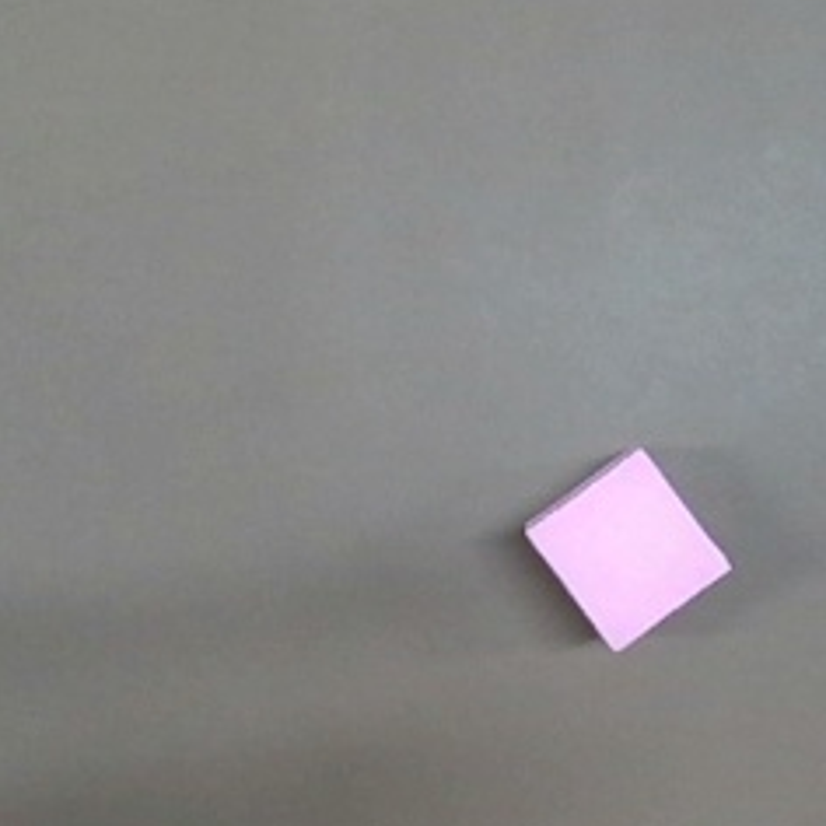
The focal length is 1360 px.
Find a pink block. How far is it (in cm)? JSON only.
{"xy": [628, 547], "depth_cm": 55.7}
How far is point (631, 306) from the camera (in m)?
0.598
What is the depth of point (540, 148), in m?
0.589
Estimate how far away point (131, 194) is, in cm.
58.8
